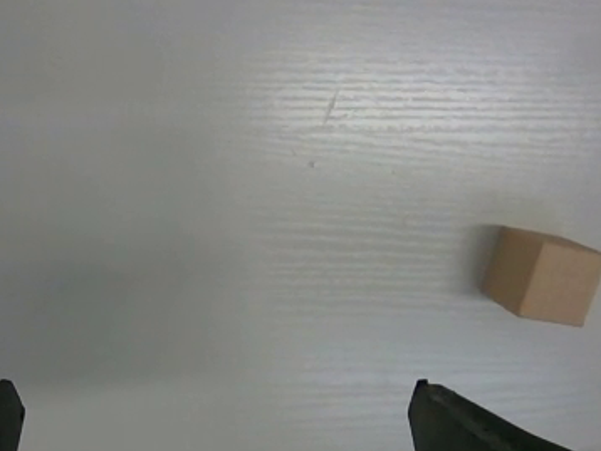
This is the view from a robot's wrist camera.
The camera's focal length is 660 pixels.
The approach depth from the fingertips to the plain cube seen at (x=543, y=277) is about 85 millimetres.
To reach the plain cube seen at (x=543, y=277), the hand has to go right.
